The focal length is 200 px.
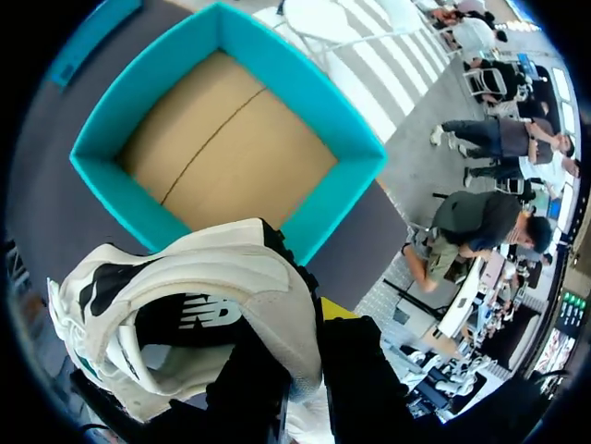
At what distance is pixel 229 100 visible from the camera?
0.269m

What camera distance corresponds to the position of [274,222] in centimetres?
36.0

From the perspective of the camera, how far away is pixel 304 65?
0.606 ft

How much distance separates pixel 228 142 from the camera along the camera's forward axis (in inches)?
11.53

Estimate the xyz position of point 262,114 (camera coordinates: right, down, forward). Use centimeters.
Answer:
(-8.1, -20.2, 29.9)

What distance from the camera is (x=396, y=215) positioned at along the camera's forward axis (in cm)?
48.7

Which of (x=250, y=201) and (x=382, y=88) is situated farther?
(x=382, y=88)

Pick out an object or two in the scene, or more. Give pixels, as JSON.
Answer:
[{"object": "open teal shoebox", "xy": [102, 184]}]

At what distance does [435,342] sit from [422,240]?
130.6 centimetres

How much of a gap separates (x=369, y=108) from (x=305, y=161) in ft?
4.077

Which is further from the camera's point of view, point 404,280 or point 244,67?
point 404,280

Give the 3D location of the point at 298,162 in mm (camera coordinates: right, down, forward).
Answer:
(-18, -121, 347)

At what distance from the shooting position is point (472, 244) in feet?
2.585

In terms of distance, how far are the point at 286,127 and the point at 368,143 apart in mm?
155

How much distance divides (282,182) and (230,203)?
0.100 metres

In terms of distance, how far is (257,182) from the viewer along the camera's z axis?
0.330m

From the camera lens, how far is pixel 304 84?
0.732 feet

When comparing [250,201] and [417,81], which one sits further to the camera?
[417,81]
